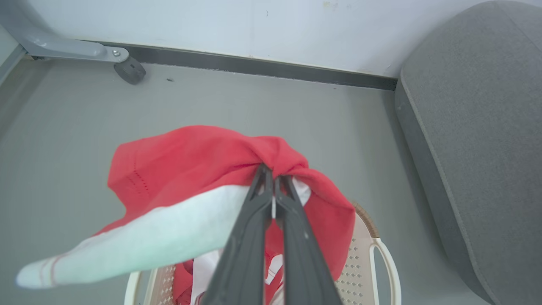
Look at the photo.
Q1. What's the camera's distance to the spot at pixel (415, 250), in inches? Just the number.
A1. 17.5

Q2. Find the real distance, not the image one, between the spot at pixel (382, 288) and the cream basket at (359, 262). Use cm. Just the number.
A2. 16.5

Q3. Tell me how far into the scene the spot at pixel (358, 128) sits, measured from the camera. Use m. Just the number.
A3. 0.557

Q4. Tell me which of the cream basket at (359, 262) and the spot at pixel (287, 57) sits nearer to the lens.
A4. cream basket at (359, 262)

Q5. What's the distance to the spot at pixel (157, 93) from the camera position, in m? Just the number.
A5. 0.456

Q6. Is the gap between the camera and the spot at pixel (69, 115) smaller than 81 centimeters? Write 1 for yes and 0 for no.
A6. 1

